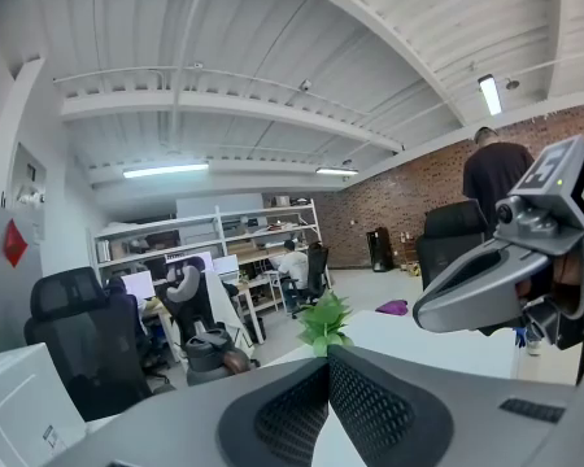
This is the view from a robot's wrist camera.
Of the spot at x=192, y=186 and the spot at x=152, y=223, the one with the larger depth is the spot at x=192, y=186.
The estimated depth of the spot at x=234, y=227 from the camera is 3.5 metres.
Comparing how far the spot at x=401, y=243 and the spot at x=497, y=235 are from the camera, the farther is the spot at x=401, y=243.
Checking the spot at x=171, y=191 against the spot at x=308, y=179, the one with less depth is the spot at x=171, y=191.
